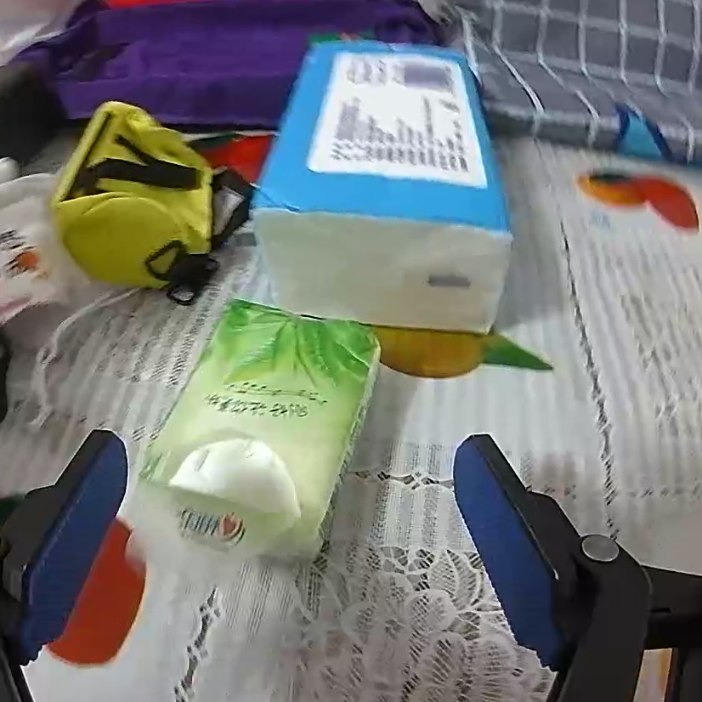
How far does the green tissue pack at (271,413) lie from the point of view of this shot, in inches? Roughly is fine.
Around 6 inches
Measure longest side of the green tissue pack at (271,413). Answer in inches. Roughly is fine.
Around 3 inches
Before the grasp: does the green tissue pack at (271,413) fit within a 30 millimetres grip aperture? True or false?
False
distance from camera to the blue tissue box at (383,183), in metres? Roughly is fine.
Around 0.18 metres
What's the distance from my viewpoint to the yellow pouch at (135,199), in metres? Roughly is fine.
Around 0.21 metres
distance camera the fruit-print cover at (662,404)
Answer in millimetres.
Around 165 millimetres
